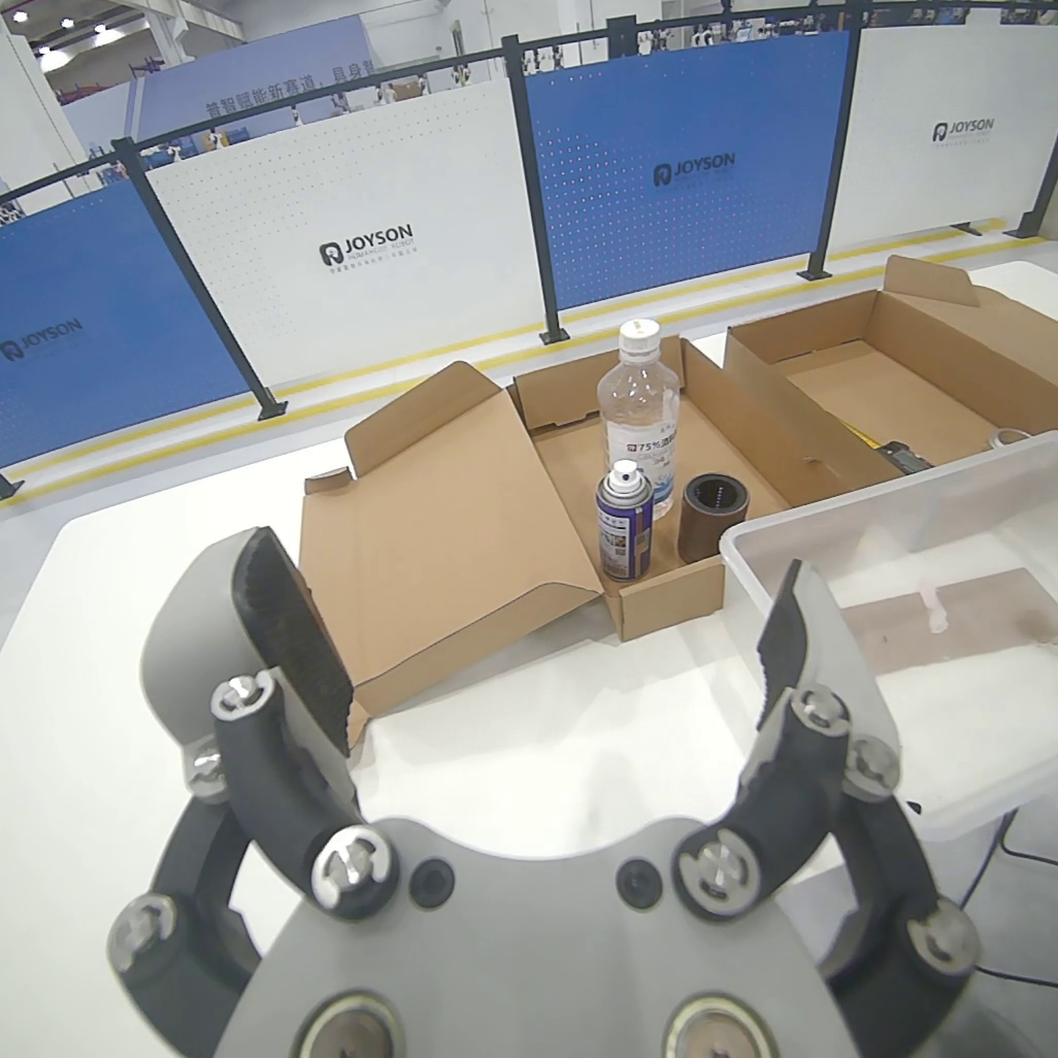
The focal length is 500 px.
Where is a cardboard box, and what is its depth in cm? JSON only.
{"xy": [931, 360], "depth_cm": 54.7}
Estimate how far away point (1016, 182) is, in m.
2.415
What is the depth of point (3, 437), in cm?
233.1
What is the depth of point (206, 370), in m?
2.343
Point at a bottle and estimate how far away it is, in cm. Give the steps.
Location: (638, 394)
Opposite edges: (601, 419), (676, 419)
Apparent size = 676 - 601 = 75 px
Actual size: about 6.1 cm
Depth = focal length * actual size / apparent size = 500 * 6.1 / 75 = 40.7 cm
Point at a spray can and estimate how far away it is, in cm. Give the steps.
Location: (624, 496)
Opposite edges: (598, 520), (653, 520)
Apparent size = 653 - 598 = 55 px
Actual size: about 4.2 cm
Depth = focal length * actual size / apparent size = 500 * 4.2 / 55 = 38.2 cm
